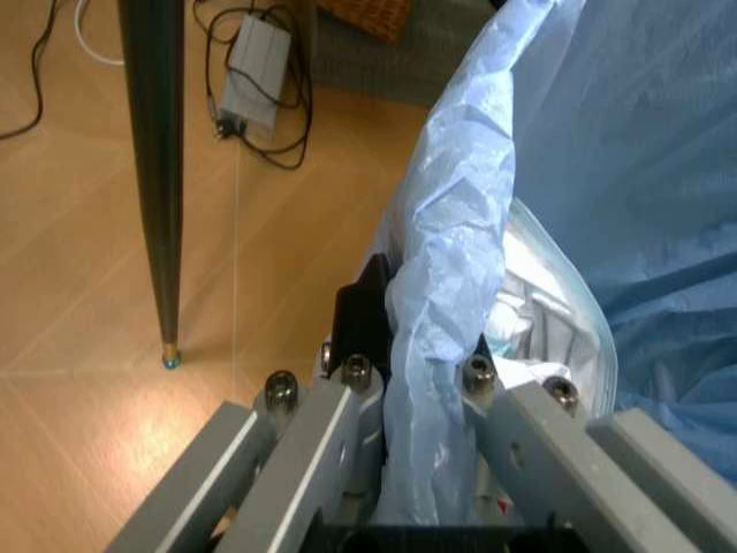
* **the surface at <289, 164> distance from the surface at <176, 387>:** 48 cm
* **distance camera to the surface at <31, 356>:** 68 cm
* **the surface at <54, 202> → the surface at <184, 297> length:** 30 cm
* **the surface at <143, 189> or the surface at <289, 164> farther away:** The surface at <289, 164>
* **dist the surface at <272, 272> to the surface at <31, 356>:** 46 cm
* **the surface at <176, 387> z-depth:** 74 cm
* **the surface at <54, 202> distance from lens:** 76 cm
